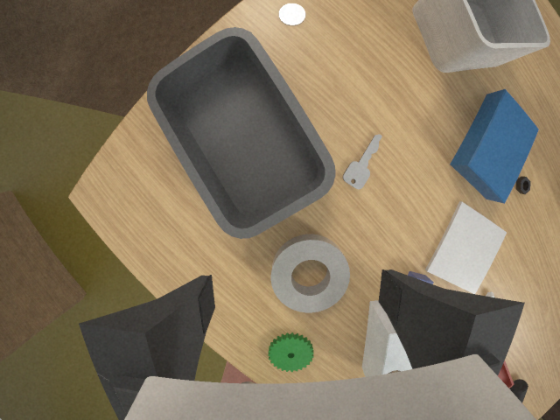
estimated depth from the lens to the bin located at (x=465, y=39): 6.3in
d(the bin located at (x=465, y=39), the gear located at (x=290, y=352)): 12.0in
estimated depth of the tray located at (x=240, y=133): 9.0in
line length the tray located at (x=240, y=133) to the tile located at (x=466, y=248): 9.2in
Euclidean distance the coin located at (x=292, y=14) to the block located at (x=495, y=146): 8.2in
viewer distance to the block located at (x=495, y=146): 7.7in
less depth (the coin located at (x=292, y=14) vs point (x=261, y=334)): the coin located at (x=292, y=14)
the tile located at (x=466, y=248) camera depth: 9.4in
